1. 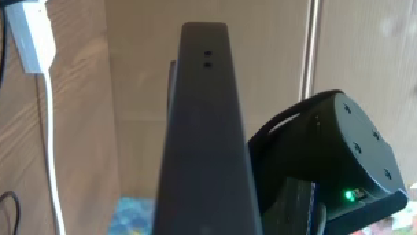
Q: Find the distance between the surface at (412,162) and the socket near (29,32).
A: approximately 97.5 cm
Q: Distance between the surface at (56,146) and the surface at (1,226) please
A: approximately 18.5 cm
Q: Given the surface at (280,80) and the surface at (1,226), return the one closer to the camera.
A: the surface at (1,226)
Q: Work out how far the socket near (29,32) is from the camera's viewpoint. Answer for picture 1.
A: approximately 49.8 cm
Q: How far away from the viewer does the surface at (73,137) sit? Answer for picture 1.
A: approximately 73.4 cm
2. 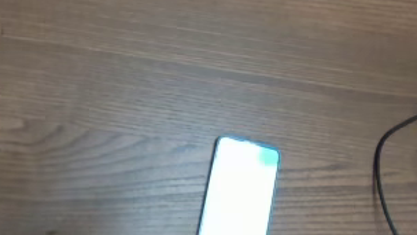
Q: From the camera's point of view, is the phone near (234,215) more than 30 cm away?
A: yes
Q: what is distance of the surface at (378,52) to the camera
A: approximately 59.1 cm
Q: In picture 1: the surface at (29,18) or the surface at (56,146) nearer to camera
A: the surface at (29,18)
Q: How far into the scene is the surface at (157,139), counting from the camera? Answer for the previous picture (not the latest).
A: approximately 107.3 cm
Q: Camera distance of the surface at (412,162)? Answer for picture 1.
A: approximately 113.7 cm
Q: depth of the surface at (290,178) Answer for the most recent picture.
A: approximately 52.5 cm
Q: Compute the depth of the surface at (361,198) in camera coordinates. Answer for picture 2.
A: approximately 54.3 cm
